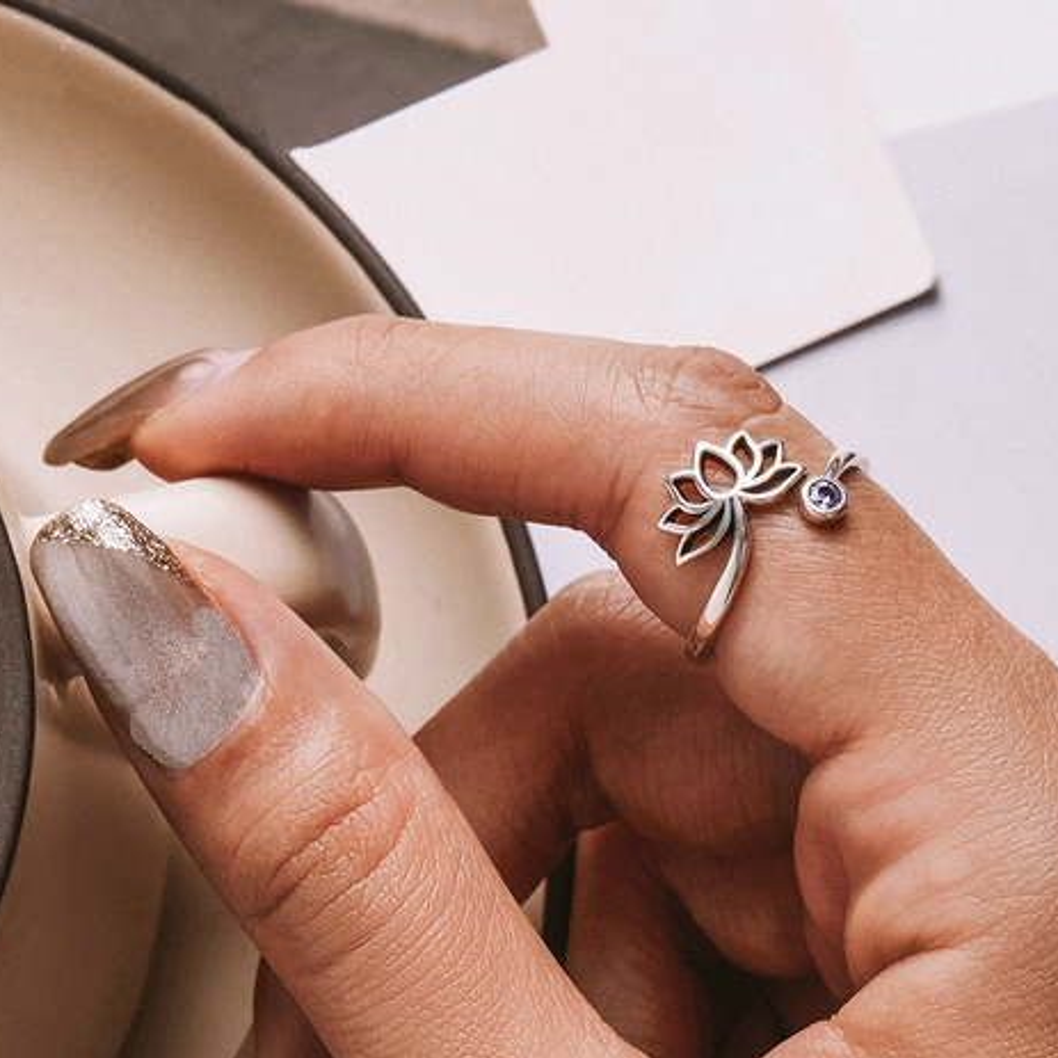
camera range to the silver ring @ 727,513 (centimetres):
17
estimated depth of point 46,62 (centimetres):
19
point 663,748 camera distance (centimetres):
20
